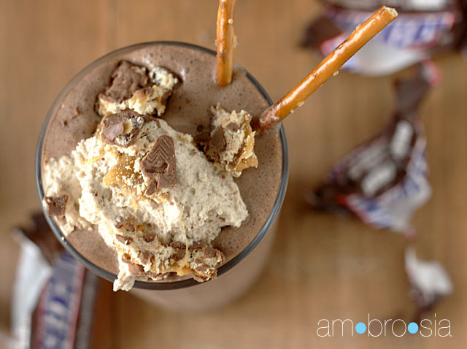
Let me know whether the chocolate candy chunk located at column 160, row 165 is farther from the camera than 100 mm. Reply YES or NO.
YES.
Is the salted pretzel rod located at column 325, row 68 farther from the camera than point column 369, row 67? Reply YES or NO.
NO.
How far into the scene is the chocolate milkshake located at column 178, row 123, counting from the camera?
23 cm.
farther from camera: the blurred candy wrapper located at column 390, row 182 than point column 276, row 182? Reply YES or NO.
YES.
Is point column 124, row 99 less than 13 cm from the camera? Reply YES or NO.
NO.
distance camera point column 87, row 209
21 cm.
